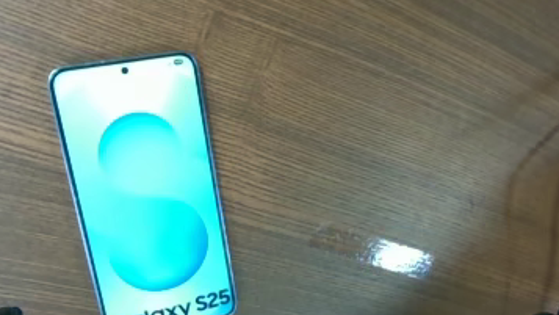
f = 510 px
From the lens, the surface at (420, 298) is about 33.6 cm away.
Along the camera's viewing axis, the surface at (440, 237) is 33.3 cm out.
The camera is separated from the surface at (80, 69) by 23.9 cm.
